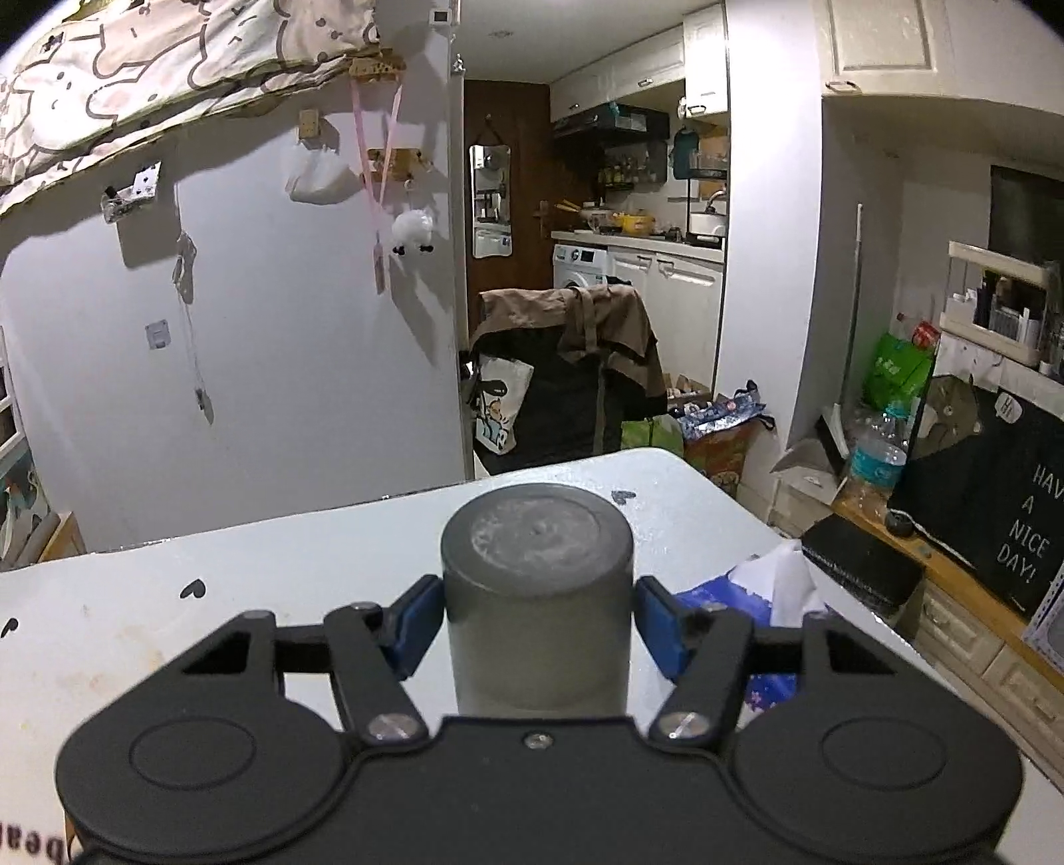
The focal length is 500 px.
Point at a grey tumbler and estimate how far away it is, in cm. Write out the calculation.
Position in the image: (537, 559)
Edges: (446, 601), (630, 601)
Apparent size = 630 - 446 = 184 px
True size ≈ 4.5 cm
Depth = focal length * true size / apparent size = 500 * 4.5 / 184 = 12.2 cm
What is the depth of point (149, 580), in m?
0.34
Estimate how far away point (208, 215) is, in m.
0.71
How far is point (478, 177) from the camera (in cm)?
271.6
